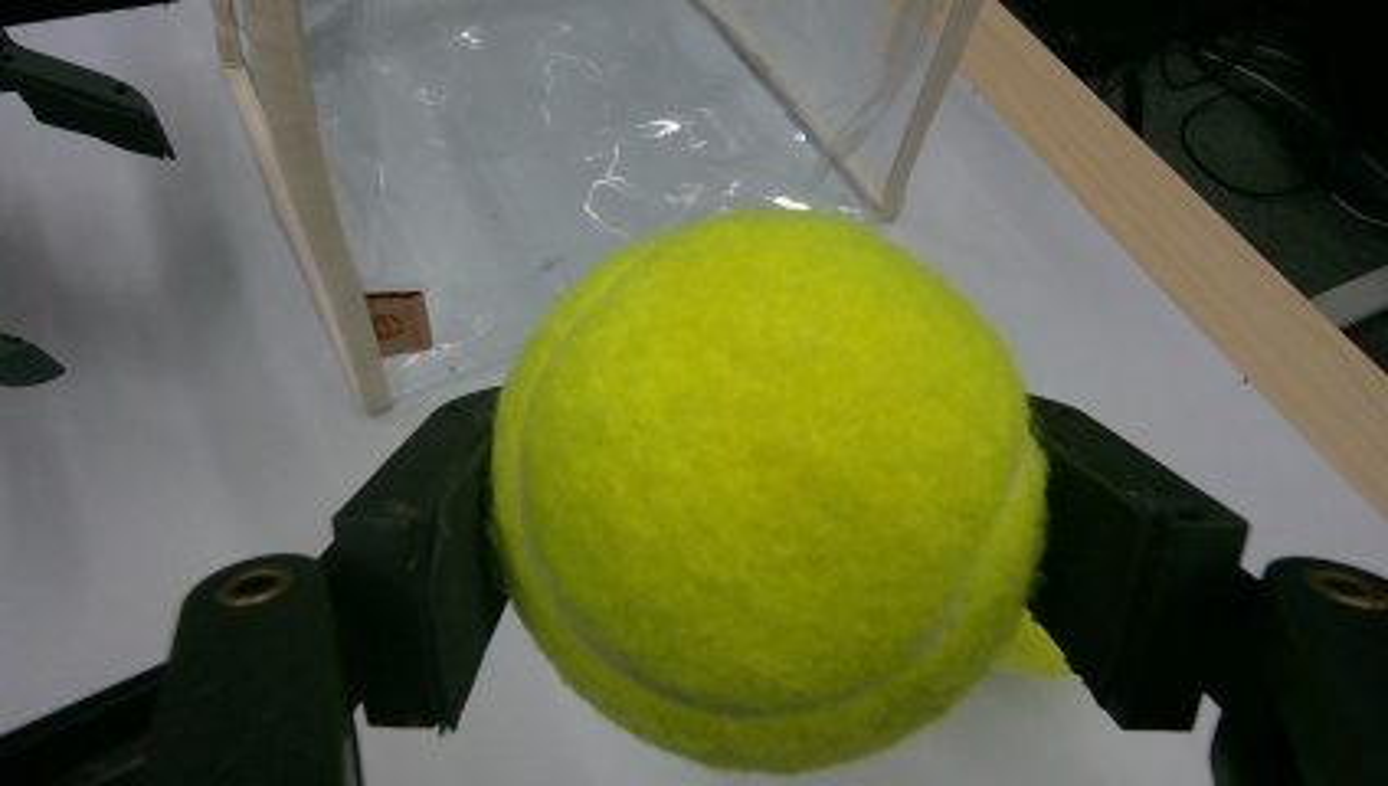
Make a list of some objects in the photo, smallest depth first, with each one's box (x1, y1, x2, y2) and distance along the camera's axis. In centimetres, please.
1. yellow object: [998, 612, 1074, 678], 20.6 cm
2. clear plastic bag: [216, 0, 976, 396], 33.0 cm
3. black cable: [1326, 151, 1388, 229], 136.0 cm
4. black cable: [1221, 62, 1332, 138], 149.1 cm

